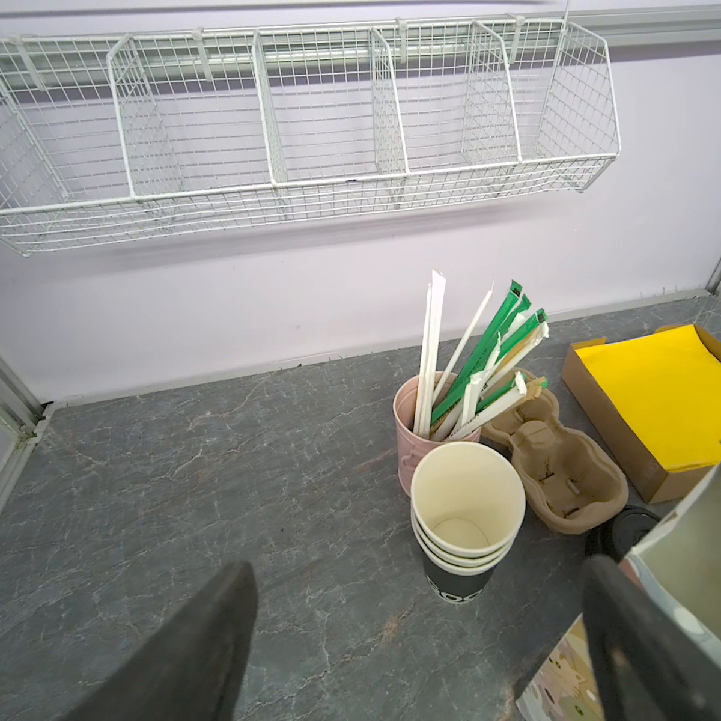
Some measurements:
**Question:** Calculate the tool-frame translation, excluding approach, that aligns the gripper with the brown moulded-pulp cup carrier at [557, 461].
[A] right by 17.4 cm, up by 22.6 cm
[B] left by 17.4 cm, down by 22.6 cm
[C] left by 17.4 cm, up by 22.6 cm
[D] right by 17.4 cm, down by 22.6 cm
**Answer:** [D]

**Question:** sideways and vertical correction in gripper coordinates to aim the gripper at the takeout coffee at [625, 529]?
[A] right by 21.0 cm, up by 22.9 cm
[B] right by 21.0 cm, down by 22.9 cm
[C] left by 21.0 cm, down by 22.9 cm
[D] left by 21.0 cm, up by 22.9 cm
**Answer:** [B]

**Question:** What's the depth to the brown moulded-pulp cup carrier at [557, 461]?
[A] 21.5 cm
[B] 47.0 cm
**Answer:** [B]

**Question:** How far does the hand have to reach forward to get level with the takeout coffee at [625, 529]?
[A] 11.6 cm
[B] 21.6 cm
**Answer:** [B]

